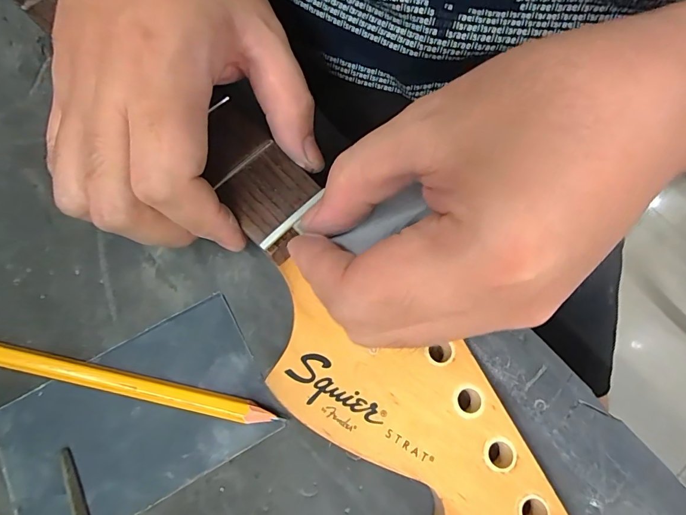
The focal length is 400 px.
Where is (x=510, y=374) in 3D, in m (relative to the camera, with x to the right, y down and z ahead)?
(0.081, 0.056, 0.193)

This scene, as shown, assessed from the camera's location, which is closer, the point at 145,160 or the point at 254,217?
the point at 145,160

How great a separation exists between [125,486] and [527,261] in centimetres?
18.5

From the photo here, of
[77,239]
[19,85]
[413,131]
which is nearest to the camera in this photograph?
[413,131]

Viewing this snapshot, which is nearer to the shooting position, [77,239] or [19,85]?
[77,239]

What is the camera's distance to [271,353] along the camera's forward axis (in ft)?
0.63

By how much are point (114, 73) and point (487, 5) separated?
0.19 metres

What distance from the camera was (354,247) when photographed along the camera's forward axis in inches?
6.34

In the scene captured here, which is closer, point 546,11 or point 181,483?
point 181,483

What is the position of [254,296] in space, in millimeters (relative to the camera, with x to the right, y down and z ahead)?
(-44, 19, 199)

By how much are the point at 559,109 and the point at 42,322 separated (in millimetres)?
232

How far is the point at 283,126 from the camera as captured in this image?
0.18 metres

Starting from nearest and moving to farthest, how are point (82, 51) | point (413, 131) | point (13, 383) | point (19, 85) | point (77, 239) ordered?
point (413, 131), point (82, 51), point (13, 383), point (77, 239), point (19, 85)

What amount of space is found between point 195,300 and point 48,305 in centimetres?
7.1

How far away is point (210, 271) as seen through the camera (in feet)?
0.66

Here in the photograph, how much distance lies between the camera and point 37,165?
0.707 feet

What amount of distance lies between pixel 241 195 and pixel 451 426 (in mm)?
138

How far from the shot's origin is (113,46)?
14.9 centimetres

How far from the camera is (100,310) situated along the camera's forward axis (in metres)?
0.19

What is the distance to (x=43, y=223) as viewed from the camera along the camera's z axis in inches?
8.11

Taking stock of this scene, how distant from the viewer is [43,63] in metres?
0.23

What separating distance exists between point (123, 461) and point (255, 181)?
0.450 ft

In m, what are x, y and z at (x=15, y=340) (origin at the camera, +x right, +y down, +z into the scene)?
(-0.156, 0.039, 0.189)
